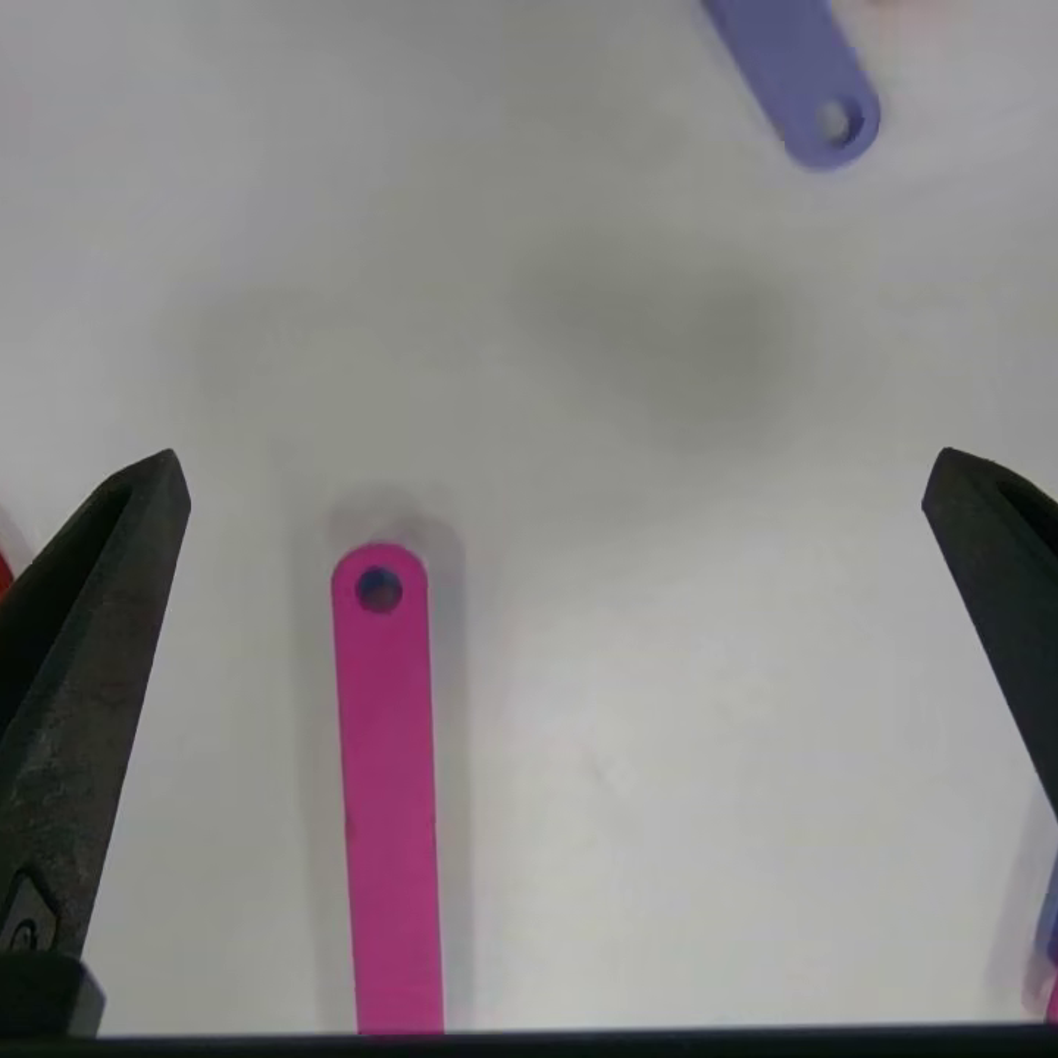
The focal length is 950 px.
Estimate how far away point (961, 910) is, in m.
0.227
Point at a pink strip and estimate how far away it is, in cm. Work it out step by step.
Position in the image: (381, 589)
Opposite edges: (343, 790), (433, 787)
Size in pixels = sqrt((433 - 343)^2 + (790 - 787)^2) = 90 px
Actual size: about 1.9 cm
Distance = focal length * actual size / size in pixels = 950 * 1.9 / 90 = 20.1 cm
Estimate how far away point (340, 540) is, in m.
0.205
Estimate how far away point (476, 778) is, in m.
0.217
